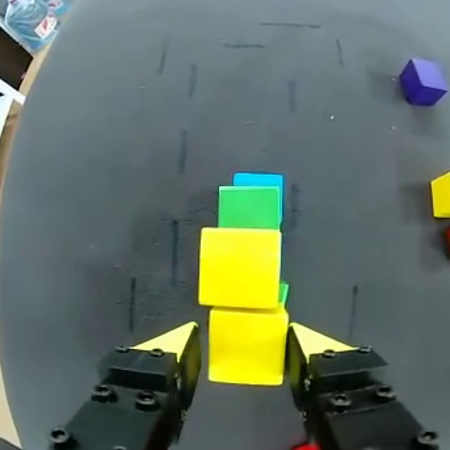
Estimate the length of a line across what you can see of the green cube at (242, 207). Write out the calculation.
Real size ≈ 3.0 cm
Edges: (219, 207), (280, 207)
Size in the image = 280 − 219 = 61 px
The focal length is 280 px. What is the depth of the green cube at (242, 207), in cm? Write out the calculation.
Distance from the camera = focal length × real size ÷ size in the image = 280 × 3.0 ÷ 61 = 13.8 cm
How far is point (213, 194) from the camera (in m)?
0.199
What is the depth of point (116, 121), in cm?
21.4
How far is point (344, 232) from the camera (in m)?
0.189
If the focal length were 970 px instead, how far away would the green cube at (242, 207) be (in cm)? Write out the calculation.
Distance from the camera = focal length × real size ÷ size in the image = 970 × 3.0 ÷ 61 = 47.7 cm
